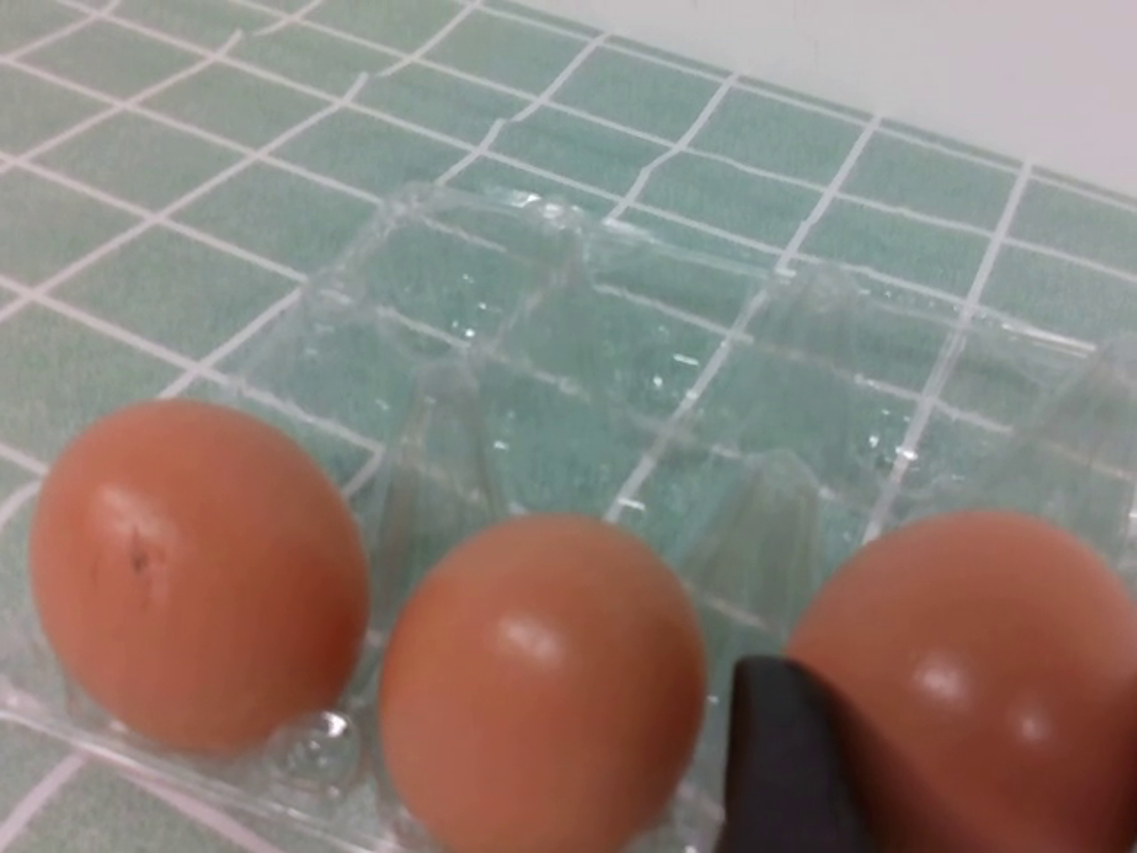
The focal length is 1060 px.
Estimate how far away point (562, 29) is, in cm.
36.6
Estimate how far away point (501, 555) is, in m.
0.14
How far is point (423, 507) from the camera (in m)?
0.22
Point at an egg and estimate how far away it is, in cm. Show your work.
Position in the image: (196, 550)
Endpoints: (112, 415), (278, 726)
Apparent span = sqrt((278 - 112)**2 + (726 - 415)**2) = 353 px
Actual span ~ 5.1 cm
Depth = focal length * actual span / apparent span = 1060 * 5.1 / 353 = 15.3 cm
